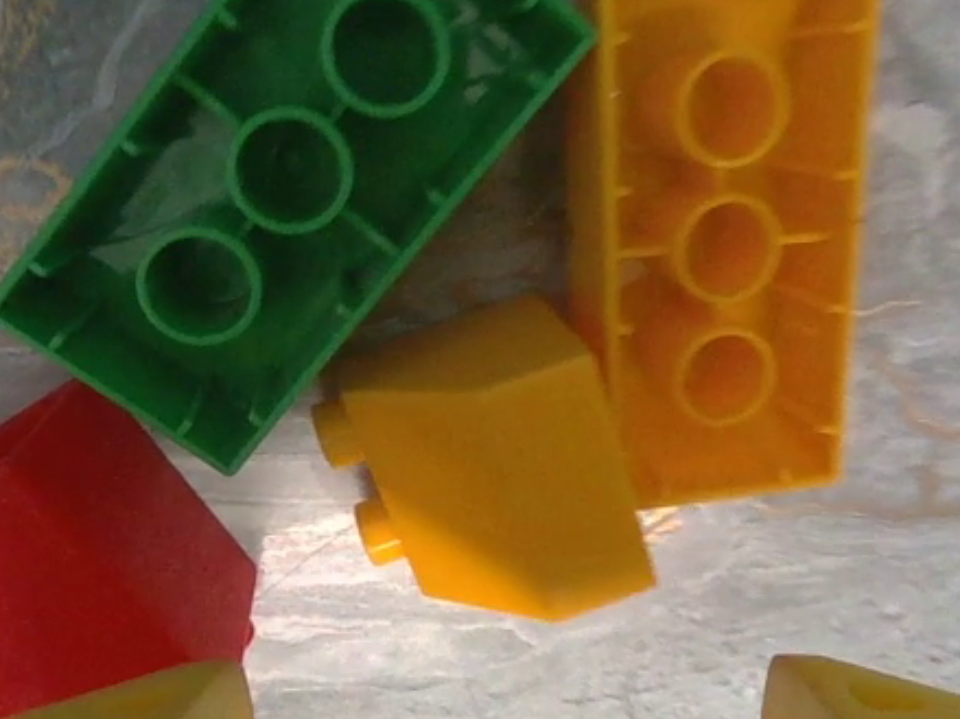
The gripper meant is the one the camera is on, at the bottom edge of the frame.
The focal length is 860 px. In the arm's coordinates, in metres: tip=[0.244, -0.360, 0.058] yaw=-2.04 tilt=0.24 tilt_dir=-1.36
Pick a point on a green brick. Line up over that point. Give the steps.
Green brick: at (296, 154)
Spot straight below the gripper: (479, 623)
Error right in the image ≈ -0.019 m
Error up in the image ≈ 0.058 m
Image right, in the arm's axes = (cos(yaw), sin(yaw)) = (cos(-2.04), sin(-2.04)) = (-0.452, -0.892)
Image up, in the arm's axes = (-sin(yaw), cos(yaw)) = (0.892, -0.452)
Move = error right × image right + error up × image up = -0.019 × (-0.452, -0.892) + 0.058 × (0.892, -0.452) = (0.060, -0.009) m
Target = tip + move = (0.244, -0.360) + (0.060, -0.009) = (0.304, -0.369) m
Distance to move = √(0.060² + (-0.009)²) = 0.061 m
Lined up to begin with (within 0.02 m)? 0.061 ≥ 0.02, so no
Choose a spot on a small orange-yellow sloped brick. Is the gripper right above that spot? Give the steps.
Small orange-yellow sloped brick: at (482, 492)
Spot straight below the gripper: (479, 623)
Error right in the image ≈ 0.000 m
Error up in the image ≈ 0.020 m
Image right, in the arm's axes = (cos(yaw), sin(yaw)) = (cos(-2.04), sin(-2.04)) = (-0.452, -0.892)
Image up, in the arm's axes = (-sin(yaw), cos(yaw)) = (0.892, -0.452)
Move = error right × image right + error up × image up = 0.000 × (-0.452, -0.892) + 0.020 × (0.892, -0.452) = (0.018, -0.009) m
Target = tip + move = (0.244, -0.360) + (0.018, -0.009) = (0.262, -0.369) m
Distance to move = √(0.018² + (-0.009)²) = 0.02012 m
Lined up (within 0.02 m)? 0.02012 ≥ 0.02, so no
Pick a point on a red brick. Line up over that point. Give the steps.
Red brick: at (12, 569)
Spot straight below the gripper: (479, 623)
Error right in the image ≈ -0.051 m
Error up in the image ≈ 0.016 m
Image right, in the arm's axes = (cos(yaw), sin(yaw)) = (cos(-2.04), sin(-2.04)) = (-0.452, -0.892)
Image up, in the arm's axes = (-sin(yaw), cos(yaw)) = (0.892, -0.452)
Move = error right × image right + error up × image up = -0.051 × (-0.452, -0.892) + 0.016 × (0.892, -0.452) = (0.037, 0.038) m
Target = tip + move = (0.244, -0.360) + (0.037, 0.038) = (0.281, -0.322) m
Distance to move = √(0.037² + 0.038²) = 0.053 m
Lined up to begin with (within 0.02 m)? 0.053 ≥ 0.02, so no
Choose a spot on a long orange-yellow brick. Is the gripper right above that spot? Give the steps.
Long orange-yellow brick: at (727, 219)
Spot straight below the gripper: (479, 623)
Error right in the image ≈ 0.032 m
Error up in the image ≈ 0.049 m
Image right, in the arm's axes = (cos(yaw), sin(yaw)) = (cos(-2.04), sin(-2.04)) = (-0.452, -0.892)
Image up, in the arm's axes = (-sin(yaw), cos(yaw)) = (0.892, -0.452)
Move = error right × image right + error up × image up = 0.032 × (-0.452, -0.892) + 0.049 × (0.892, -0.452) = (0.029, -0.051) m
Target = tip + move = (0.244, -0.360) + (0.029, -0.051) = (0.273, -0.411) m
Distance to move = √(0.029² + (-0.051)²) = 0.059 m
Lined up (within 0.02 m)? 0.059 ≥ 0.02, so no
